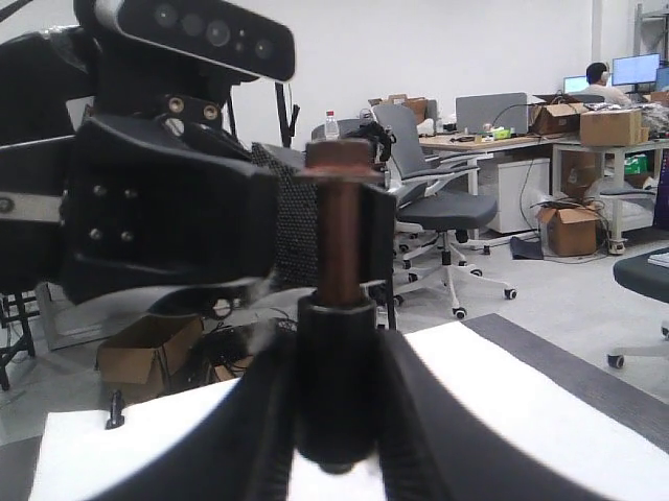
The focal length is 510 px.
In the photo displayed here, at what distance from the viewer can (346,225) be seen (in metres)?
0.107

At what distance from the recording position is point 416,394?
88 mm

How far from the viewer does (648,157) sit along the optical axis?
3.311 metres

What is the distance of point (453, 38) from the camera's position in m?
4.643

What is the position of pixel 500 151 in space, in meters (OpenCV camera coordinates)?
(1.135, -0.518, 3.541)

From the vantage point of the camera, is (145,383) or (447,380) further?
(145,383)

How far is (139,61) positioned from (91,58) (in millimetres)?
18

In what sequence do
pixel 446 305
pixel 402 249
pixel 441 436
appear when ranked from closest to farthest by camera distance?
pixel 441 436 < pixel 446 305 < pixel 402 249

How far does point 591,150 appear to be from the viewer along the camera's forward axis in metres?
3.136

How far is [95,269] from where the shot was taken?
14.2 cm

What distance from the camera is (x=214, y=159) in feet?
0.392

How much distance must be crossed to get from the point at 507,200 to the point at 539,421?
3168 mm

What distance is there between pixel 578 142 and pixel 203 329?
2552 mm

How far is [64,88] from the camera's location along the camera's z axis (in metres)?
0.199

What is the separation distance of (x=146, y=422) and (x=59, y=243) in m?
0.559

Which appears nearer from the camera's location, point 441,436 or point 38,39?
point 441,436

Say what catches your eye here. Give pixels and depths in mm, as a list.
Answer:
- black sleeve (337,338): 104 mm

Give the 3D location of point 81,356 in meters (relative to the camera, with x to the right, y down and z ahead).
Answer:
(-1.227, 0.625, 2.495)
